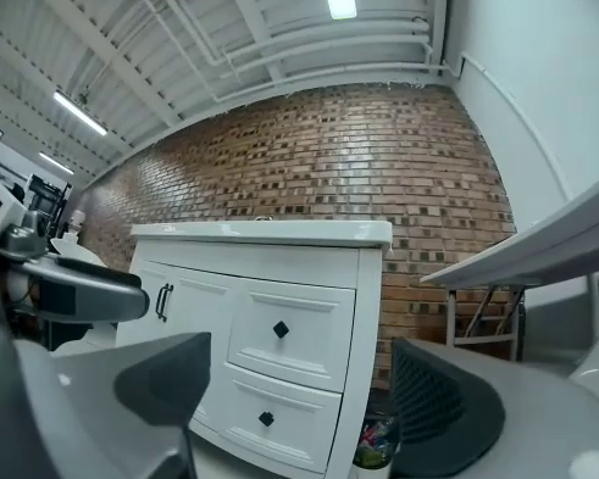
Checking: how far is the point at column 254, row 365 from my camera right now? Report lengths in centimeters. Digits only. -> 37.2
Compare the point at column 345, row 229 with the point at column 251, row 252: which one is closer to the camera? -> point at column 345, row 229
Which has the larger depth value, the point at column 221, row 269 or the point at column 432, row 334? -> point at column 432, row 334
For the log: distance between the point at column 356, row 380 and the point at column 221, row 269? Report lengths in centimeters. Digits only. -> 43.3
